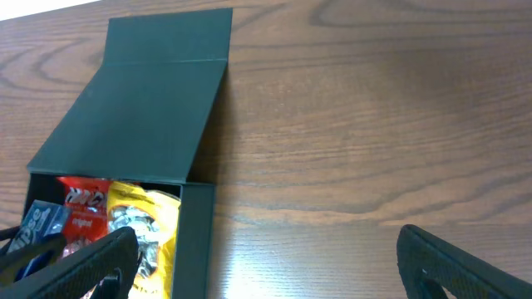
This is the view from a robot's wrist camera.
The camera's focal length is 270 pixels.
Question: Which object is closer to the gripper's fingertips in 3D space, the box @ (126, 135) or the yellow packet @ (143, 210)?
Answer: The yellow packet

Question: Could you work out how the red snack packet @ (86, 190) must move to reach the yellow packet @ (143, 210), in terms of the camera's left/right, up/down and forward/back? Roughly is fine.
Answer: Right 10 cm, then down 1 cm, then back 6 cm

